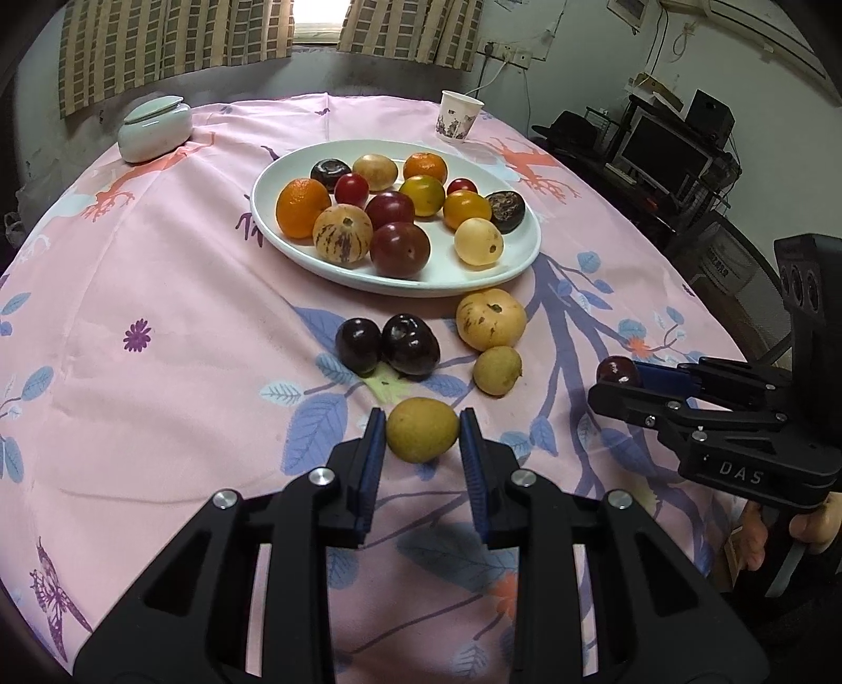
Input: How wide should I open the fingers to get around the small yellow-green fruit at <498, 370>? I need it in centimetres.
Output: The small yellow-green fruit at <498, 370> is approximately 3 centimetres in width.
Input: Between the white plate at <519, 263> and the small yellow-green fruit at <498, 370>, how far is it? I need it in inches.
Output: Measured point to point, the small yellow-green fruit at <498, 370> and the white plate at <519, 263> are 4 inches apart.
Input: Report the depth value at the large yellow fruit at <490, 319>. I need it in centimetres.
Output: The large yellow fruit at <490, 319> appears at a camera distance of 19 centimetres.
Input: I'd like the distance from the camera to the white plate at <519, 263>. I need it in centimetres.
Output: The white plate at <519, 263> is at a depth of 23 centimetres.
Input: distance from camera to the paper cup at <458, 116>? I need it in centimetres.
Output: The distance between the lens and the paper cup at <458, 116> is 43 centimetres.
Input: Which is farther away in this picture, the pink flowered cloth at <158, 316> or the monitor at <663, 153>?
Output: Of the pair the pink flowered cloth at <158, 316> and the monitor at <663, 153>, the one farther out is the monitor.
